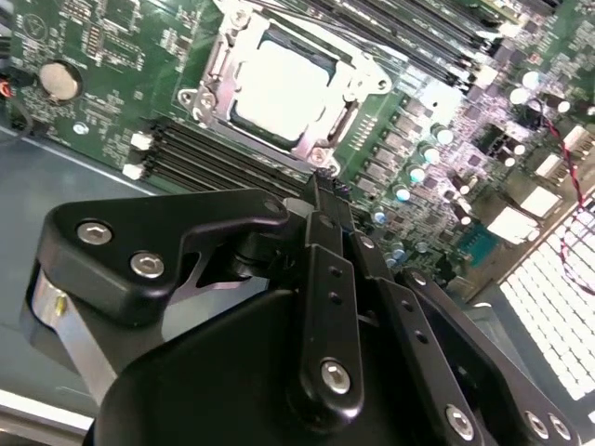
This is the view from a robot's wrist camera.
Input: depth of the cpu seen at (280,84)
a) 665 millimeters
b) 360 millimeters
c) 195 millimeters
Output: c) 195 millimeters
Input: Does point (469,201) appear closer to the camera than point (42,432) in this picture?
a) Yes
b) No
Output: b) No
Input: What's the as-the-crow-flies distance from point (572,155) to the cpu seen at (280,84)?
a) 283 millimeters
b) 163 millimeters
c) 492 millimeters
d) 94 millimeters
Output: b) 163 millimeters
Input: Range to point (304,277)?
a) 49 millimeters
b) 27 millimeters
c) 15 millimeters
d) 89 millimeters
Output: d) 89 millimeters
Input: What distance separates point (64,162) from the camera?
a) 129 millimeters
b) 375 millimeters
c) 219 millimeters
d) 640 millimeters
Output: c) 219 millimeters
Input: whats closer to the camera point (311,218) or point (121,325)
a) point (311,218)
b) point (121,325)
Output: b) point (121,325)
